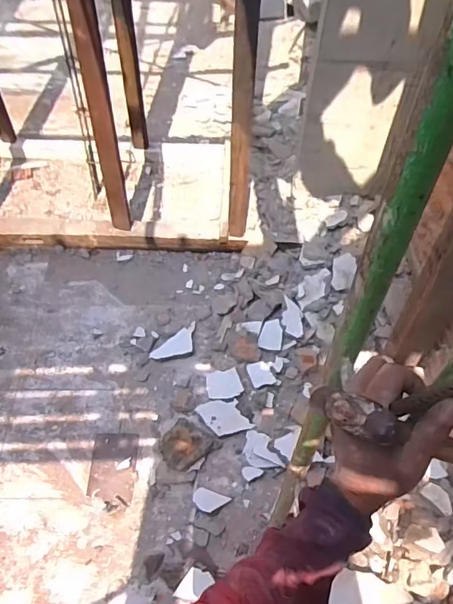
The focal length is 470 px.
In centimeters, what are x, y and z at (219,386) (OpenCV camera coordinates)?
(-2.4, 30.2, 162.2)

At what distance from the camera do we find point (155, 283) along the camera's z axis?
6.401 feet

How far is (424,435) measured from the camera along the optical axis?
34.9cm

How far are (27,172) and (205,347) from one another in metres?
1.354

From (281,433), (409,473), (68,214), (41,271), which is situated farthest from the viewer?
(68,214)

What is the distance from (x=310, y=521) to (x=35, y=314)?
1.632 metres

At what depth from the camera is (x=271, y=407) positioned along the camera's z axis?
157.3cm

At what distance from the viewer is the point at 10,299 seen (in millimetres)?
1825

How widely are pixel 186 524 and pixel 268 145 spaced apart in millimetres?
1871

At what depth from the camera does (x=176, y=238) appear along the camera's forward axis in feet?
6.735

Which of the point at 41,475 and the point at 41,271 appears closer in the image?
the point at 41,475

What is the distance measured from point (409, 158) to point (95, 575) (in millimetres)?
1298

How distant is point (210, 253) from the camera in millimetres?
2058

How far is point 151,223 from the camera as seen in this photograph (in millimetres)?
2096

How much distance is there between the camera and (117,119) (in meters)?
2.522

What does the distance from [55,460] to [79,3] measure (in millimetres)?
1308

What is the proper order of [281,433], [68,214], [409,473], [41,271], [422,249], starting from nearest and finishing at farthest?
[409,473], [281,433], [422,249], [41,271], [68,214]

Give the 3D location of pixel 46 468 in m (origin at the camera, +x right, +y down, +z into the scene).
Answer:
(-0.572, 0.529, 1.423)

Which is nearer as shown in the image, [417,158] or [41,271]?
[417,158]

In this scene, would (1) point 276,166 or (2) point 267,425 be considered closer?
(2) point 267,425

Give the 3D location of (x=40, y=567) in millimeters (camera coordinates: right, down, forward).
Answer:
(-527, 745, 1213)

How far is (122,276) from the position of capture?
196.9cm

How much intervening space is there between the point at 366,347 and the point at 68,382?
1063 millimetres
